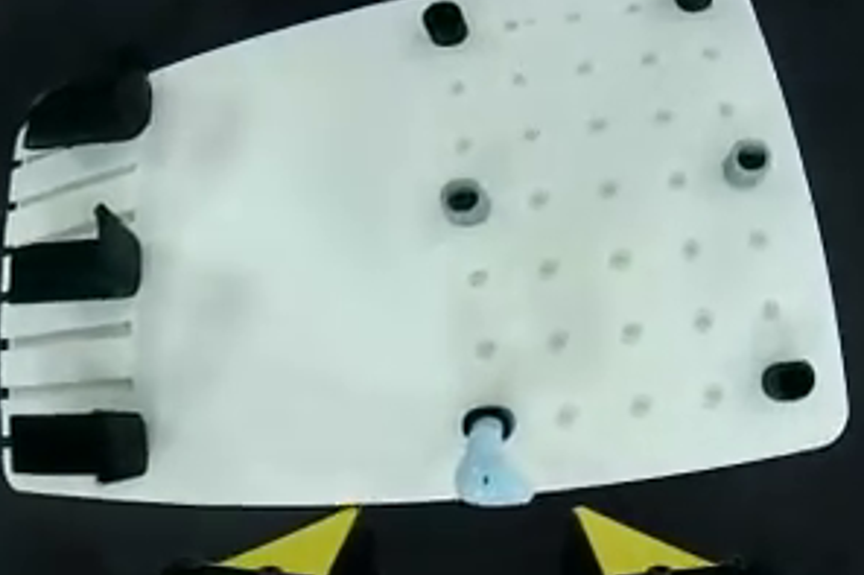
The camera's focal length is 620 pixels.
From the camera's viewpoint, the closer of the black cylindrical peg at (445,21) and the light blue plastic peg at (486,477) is the light blue plastic peg.
